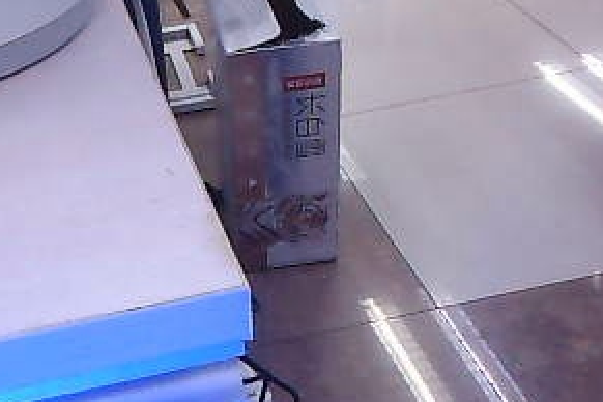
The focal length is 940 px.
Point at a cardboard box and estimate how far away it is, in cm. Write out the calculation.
Position in the image: (274, 48)
Opposite edges: (218, 99), (338, 90)
Span in the image = sqrt((338 - 218)^2 + (99 - 90)^2) = 120 px
Physical span ≈ 17.5 cm
Distance from the camera = focal length * physical span / span in the image = 940 * 17.5 / 120 = 137.1 cm
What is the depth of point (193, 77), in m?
2.08
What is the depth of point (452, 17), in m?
2.22
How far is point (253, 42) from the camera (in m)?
1.33
